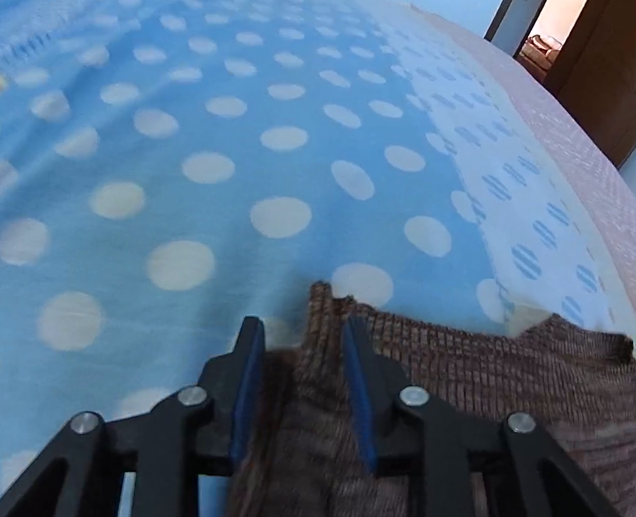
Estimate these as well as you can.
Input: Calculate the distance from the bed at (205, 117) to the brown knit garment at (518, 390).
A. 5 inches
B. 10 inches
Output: B
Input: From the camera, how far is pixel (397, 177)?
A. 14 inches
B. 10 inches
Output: B
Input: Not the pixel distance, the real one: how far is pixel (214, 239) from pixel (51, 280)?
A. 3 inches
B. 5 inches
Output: A
